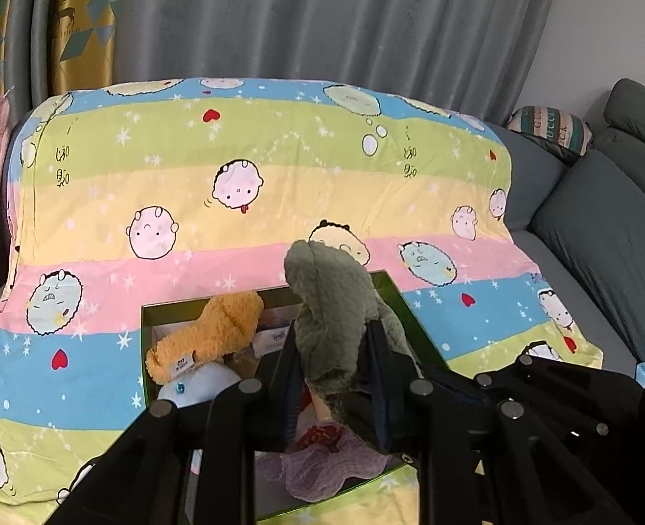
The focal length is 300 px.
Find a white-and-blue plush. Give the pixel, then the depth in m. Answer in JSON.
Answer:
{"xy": [202, 385], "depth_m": 0.195}

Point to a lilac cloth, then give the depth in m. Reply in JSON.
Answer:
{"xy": [331, 468], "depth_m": 0.165}

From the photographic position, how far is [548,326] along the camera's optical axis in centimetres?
42.4

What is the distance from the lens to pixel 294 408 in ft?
0.269

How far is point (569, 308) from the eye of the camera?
0.506 m

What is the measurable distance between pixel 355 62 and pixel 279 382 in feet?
2.969

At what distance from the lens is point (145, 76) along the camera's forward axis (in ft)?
1.794

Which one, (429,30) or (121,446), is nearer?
(121,446)

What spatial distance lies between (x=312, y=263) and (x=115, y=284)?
355 millimetres

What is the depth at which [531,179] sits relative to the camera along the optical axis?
688 mm

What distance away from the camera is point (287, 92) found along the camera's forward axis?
0.446m

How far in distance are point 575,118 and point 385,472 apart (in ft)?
4.016

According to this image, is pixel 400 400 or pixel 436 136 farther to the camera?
pixel 436 136

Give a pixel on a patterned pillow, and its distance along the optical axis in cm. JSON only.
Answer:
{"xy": [551, 129], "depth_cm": 72.4}

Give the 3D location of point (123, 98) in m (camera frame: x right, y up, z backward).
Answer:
(-0.317, 0.250, -0.341)

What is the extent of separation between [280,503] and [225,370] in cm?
12.7

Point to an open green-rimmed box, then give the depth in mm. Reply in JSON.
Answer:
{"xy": [146, 355], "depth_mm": 212}

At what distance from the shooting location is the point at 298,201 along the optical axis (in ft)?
1.477

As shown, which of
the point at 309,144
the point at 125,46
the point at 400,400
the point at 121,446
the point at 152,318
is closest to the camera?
the point at 121,446

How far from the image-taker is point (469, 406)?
7.0 centimetres

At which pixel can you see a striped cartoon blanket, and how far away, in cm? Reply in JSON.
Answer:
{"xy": [291, 169], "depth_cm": 42.6}

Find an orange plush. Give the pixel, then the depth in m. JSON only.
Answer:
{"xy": [213, 336], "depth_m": 0.192}

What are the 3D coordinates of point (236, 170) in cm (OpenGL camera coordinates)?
(-12.3, 12.7, -39.7)
